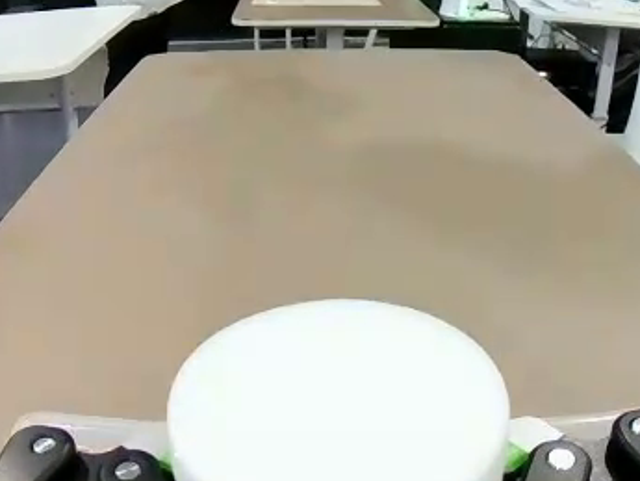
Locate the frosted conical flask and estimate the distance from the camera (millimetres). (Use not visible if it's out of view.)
not visible
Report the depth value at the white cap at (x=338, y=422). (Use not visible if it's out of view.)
96 mm
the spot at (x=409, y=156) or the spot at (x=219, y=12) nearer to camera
The spot at (x=409, y=156)
